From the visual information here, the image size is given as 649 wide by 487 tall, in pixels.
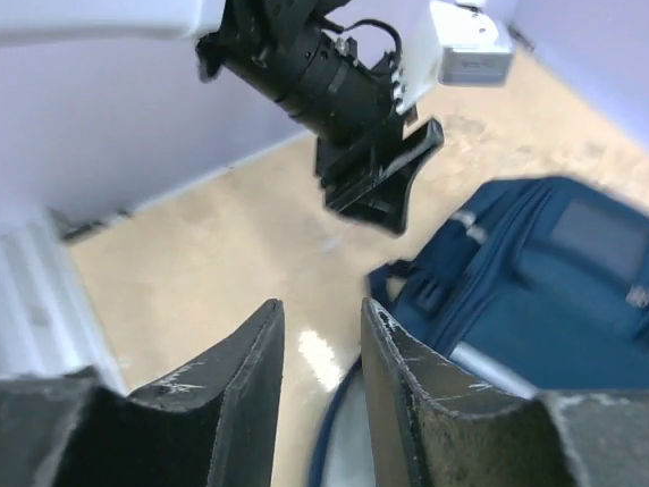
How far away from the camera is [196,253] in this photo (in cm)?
48.9

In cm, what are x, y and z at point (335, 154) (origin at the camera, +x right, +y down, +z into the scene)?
(0.7, -6.2, 31.2)

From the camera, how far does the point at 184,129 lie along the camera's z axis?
502 mm

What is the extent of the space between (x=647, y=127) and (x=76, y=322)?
749 mm

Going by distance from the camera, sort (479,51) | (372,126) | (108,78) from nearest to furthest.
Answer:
1. (479,51)
2. (372,126)
3. (108,78)

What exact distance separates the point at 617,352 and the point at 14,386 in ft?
1.303

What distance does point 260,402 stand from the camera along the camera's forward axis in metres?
0.099

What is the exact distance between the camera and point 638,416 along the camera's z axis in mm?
33

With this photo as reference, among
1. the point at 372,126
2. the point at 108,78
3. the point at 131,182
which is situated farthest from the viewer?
the point at 131,182

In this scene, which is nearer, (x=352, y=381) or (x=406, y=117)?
(x=406, y=117)

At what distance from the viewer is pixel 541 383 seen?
12.39 inches

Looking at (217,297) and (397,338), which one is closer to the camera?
(397,338)

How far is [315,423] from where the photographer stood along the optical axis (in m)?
0.408

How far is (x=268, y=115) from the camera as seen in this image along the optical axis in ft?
1.814

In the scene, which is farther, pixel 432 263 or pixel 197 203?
pixel 197 203

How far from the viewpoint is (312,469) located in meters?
0.355

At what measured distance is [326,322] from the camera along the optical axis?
0.458 metres

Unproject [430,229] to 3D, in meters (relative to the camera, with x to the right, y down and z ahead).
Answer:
(0.121, -0.016, 0.520)

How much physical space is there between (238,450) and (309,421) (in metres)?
0.357

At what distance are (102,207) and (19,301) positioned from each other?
136mm

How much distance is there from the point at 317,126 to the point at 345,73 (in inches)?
1.55

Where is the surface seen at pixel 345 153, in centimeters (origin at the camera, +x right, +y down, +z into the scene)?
(1.3, -6.1, 30.6)

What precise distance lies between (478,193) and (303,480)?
0.324 metres
